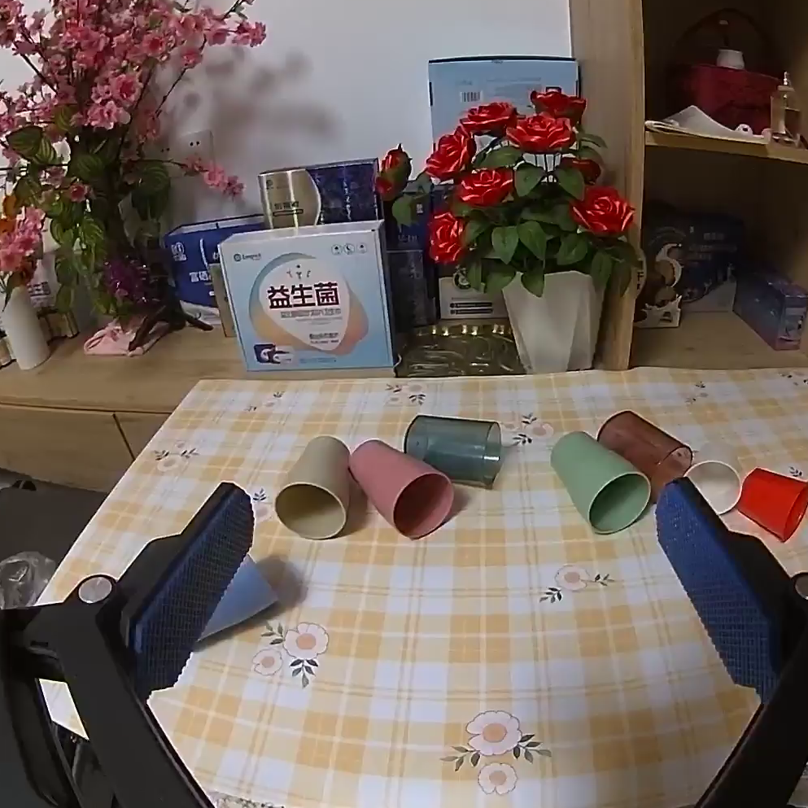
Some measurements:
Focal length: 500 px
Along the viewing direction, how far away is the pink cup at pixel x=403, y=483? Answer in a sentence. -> The pink cup at pixel x=403, y=483 has a depth from the camera of 44.5 cm.
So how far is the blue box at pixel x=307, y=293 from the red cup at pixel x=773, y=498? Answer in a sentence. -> The distance from the blue box at pixel x=307, y=293 to the red cup at pixel x=773, y=498 is 71.3 cm.
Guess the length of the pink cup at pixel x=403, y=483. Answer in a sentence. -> At full length, the pink cup at pixel x=403, y=483 measures close to 11.8 cm.
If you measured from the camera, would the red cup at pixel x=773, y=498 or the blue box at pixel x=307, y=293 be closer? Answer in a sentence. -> Of the red cup at pixel x=773, y=498 and the blue box at pixel x=307, y=293, nearest the camera position is the red cup.
